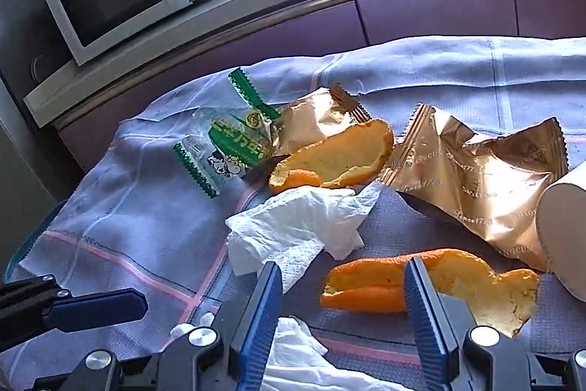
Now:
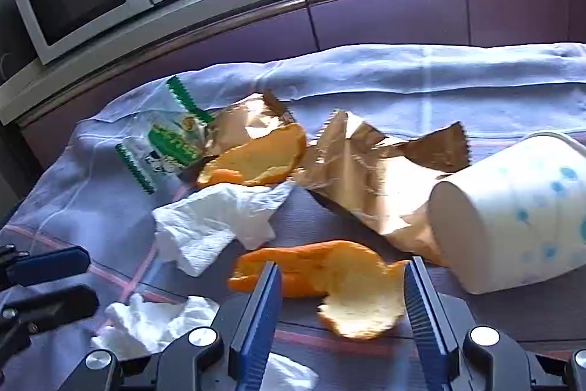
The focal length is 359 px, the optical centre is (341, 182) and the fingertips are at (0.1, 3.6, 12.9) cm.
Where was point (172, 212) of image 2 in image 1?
[249, 220]
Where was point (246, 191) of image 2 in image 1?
[333, 194]
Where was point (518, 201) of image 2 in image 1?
out of view
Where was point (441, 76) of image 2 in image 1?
[514, 68]
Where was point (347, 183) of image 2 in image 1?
[444, 184]
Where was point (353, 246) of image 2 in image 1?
[461, 255]
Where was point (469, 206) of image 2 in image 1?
out of view
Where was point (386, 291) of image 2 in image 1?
[499, 303]
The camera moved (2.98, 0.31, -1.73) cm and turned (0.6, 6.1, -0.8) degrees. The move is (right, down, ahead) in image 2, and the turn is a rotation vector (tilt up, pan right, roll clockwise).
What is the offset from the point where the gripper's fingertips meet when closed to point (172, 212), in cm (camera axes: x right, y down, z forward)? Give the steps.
Match in image 1: (249, 220)
Lens distortion: too large to triangulate
Depth ≈ 17.4 cm
Right of the camera ≈ -8.9 cm
Down from the camera ≈ 1.6 cm
Offset = (right, down, depth) − fingertips = (-8.9, 1.6, 17.4) − (0.1, 3.6, 12.9) = (-9.0, -2.0, 4.5) cm
Between the fingers? no
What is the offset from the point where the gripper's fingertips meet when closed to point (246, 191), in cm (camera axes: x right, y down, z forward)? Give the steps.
Match in image 1: (333, 194)
Lens distortion: small
Without the rotation = (333, 194) rotated by (-0.6, -6.1, 0.8) degrees = (294, 197)
Shift in x = 294 − 246 = 48 px
Pixels from centre = 294 − 341 = -47 px
Depth = (focal length × move right − pixels from centre × move ahead) ÷ shift = (359 × 2.98 − (-47) × (-1.73)) ÷ 48 = (1069.82 − 81.31) ÷ 48 = 988.51 ÷ 48 = 20.6 cm
Right of the camera = (x − centre x) × depth ÷ focal length = (246 − 341) × 20.6 ÷ 359 = -5.5 cm
Down from the camera = (y − centre y) × depth ÷ focal length = (191 − 182) × 20.6 ÷ 359 = 0.5 cm
Offset = (right, down, depth) − fingertips = (-5.5, 0.5, 20.6) − (0.1, 3.6, 12.9) = (-5.6, -3.1, 7.7) cm
Between the fingers? no
